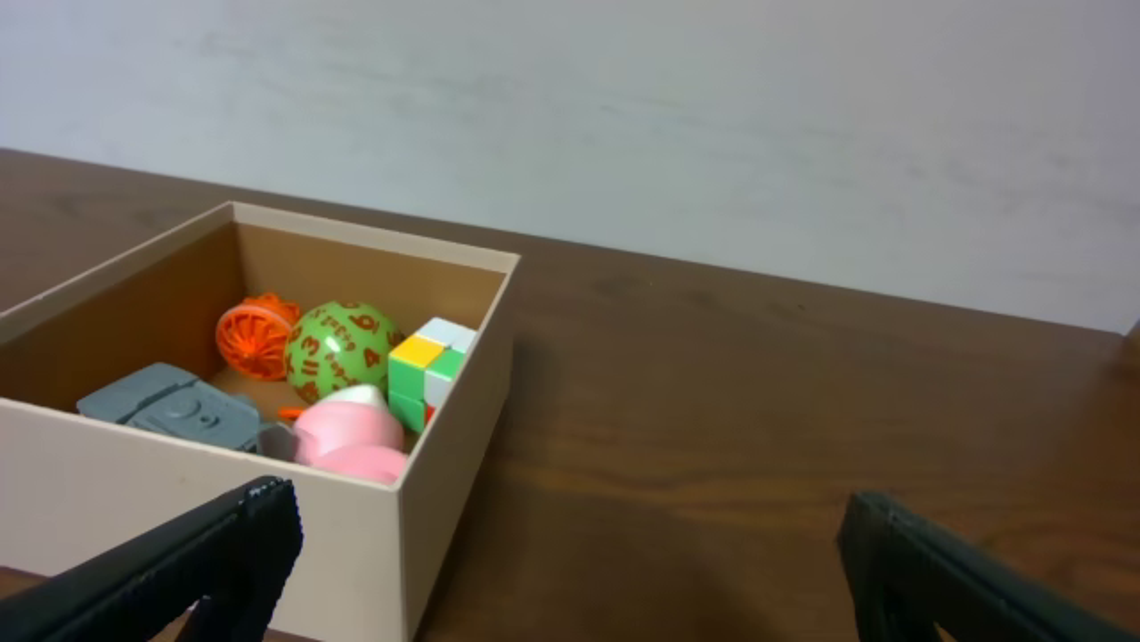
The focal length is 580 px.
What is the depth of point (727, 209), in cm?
57.3
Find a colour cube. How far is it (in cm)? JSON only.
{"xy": [424, 359], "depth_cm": 31.2}
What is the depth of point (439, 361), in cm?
31.3
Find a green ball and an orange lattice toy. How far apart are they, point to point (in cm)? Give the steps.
Green ball: at (346, 337), depth: about 31.0 cm
Orange lattice toy: at (255, 323), depth: about 34.3 cm
Gap in the image plane: about 6.7 cm
Depth gap = 34.3 - 31.0 = 3.3 cm
Total distance = sqrt(gap in the image plane^2 + depth gap^2) = sqrt(6.7^2 + 3.3^2) = 7.5 cm
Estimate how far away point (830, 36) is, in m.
0.487
